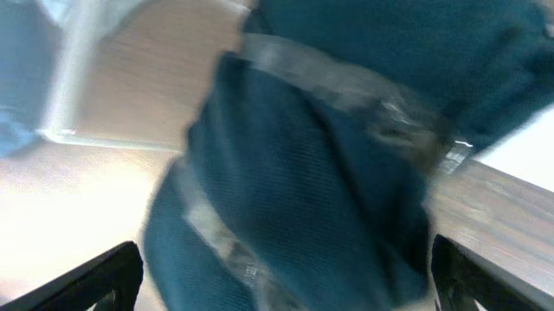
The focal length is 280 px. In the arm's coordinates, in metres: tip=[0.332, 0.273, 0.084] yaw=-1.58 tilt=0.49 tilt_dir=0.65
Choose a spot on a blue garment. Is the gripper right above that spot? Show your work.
Blue garment: pixel (329, 155)
Where the gripper would land: (276, 254)
Offset right in the picture ≈ 0.017 m
Offset up in the picture ≈ 0.034 m
Picture right, in the arm's axes = (cos(yaw), sin(yaw)) = (cos(-1.58), sin(-1.58)) = (-0.009, -1.000)
Picture up, in the arm's axes = (-sin(yaw), cos(yaw)) = (1.000, -0.009)
Move = offset right × picture right + offset up × picture up = 0.017 × (-0.009, -1.000) + 0.034 × (1.000, -0.009) = (0.034, -0.017) m
Goal = tip + move = (0.332, 0.273) + (0.034, -0.017) = (0.366, 0.256) m
Length of the move = √(0.034² + (-0.017)²) = 0.038 m
Lined up (within 0.02 m)? 0.038 ≥ 0.02, so no
